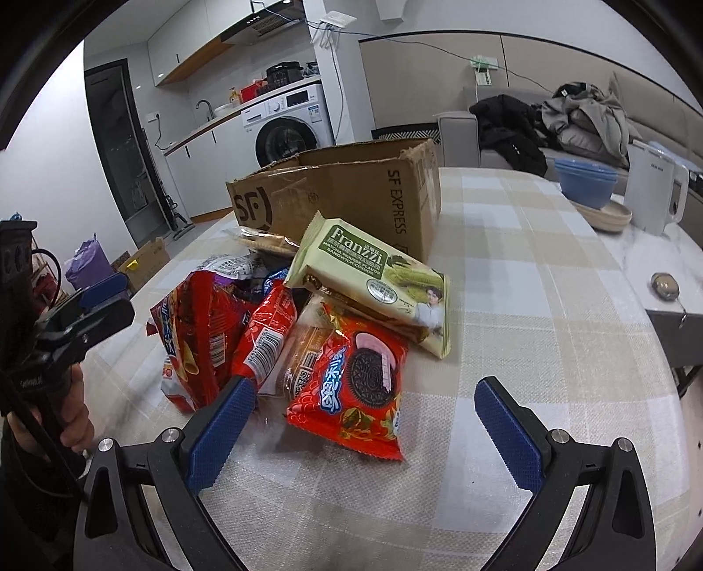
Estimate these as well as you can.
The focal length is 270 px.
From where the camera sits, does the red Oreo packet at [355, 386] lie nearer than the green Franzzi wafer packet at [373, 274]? Yes.
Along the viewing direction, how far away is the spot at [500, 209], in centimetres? 35.5cm.
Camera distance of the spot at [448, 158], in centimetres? 142.9cm.
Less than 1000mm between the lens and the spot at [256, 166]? No.
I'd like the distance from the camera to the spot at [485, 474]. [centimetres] 11.8cm.
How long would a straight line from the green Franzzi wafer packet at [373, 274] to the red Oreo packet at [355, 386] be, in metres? 0.080m.
